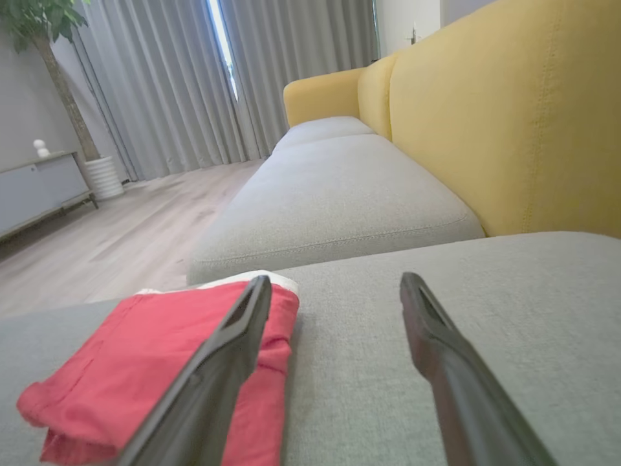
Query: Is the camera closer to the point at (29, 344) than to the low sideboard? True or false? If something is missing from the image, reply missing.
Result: true
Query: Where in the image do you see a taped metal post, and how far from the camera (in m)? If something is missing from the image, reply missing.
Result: missing
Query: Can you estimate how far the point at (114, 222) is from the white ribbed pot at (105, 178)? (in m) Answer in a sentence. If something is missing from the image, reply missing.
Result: That's roughly 0.93 m.
